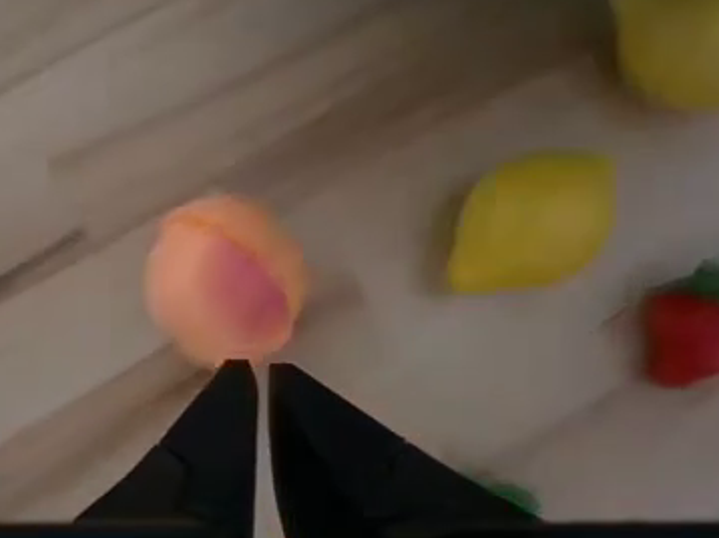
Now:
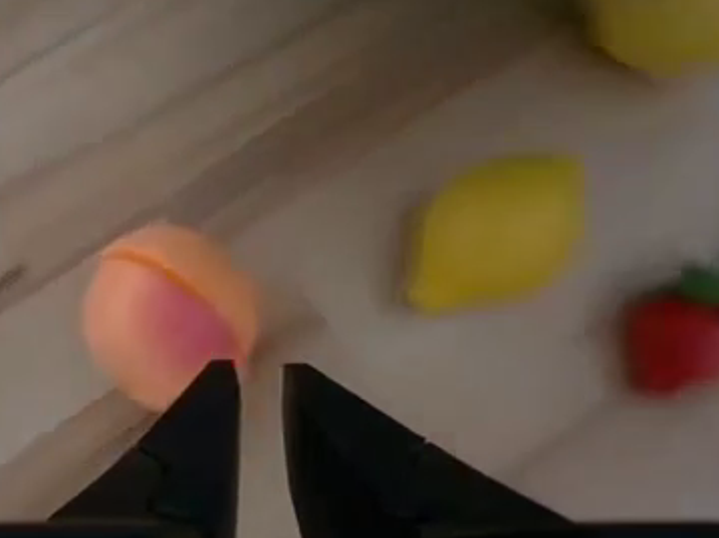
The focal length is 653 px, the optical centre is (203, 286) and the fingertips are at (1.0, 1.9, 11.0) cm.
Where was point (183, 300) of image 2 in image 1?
[242, 264]
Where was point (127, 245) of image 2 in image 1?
[192, 212]
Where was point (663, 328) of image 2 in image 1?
[677, 322]
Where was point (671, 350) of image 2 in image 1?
[684, 343]
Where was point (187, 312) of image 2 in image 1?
[245, 276]
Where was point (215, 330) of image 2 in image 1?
[269, 294]
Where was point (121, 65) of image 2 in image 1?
[185, 45]
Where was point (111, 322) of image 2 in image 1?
[173, 281]
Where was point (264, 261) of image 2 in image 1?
[312, 236]
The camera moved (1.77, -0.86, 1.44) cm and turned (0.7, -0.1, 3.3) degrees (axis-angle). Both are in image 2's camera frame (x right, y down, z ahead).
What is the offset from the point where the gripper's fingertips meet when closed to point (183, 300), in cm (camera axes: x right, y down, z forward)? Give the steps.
Same point in image 1: (242, 264)
Lens distortion: small
Without the rotation = (242, 264) rotated by (-0.7, 0.1, -3.3) degrees = (242, 270)
Parallax in x = 242 - 183 = 59 px
Pixels from centre = 242 - 203 = 39 px
Depth = (focal length * move right - pixels from centre * move ahead) / parallax = (653 * 1.77 - 39 * 1.44) / 59 = (1155.81 - 56.16) / 59 = 1099.65 / 59 = 18.6 cm
Right of the camera = (x - centre x) * depth / focal length = (183 - 203) * 18.6 / 653 = -0.6 cm
Down from the camera = (y - centre y) * depth / focal length = (300 - 286) * 18.6 / 653 = 0.4 cm
Offset = (right, down, depth) - fingertips = (-0.6, 0.4, 18.6) - (1.0, 1.9, 11.0) = (-1.6, -1.5, 7.6) cm
Would the fingertips close on that exact spot? no
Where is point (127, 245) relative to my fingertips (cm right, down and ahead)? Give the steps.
Same point in image 1: (192, 212)
Lens distortion: small
Without the rotation = (192, 212) rotated by (-0.7, 0.1, -3.3) degrees = (189, 221)
Parallax in x = 189 - 127 = 62 px
Pixels from centre = 189 - 203 = -14 px
Depth = (focal length * move right - pixels from centre * move ahead) / parallax = (653 * 1.77 - (-14) * 1.44) / 62 = (1155.81 - (-20.16)) / 62 = 1175.97 / 62 = 19.0 cm
Right of the camera = (x - centre x) * depth / focal length = (127 - 203) * 19.0 / 653 = -2.2 cm
Down from the camera = (y - centre y) * depth / focal length = (245 - 286) * 19.0 / 653 = -1.2 cm
Offset = (right, down, depth) - fingertips = (-2.2, -1.2, 19.0) - (1.0, 1.9, 11.0) = (-3.2, -3.1, 8.0) cm
Would the fingertips close on that exact spot? no
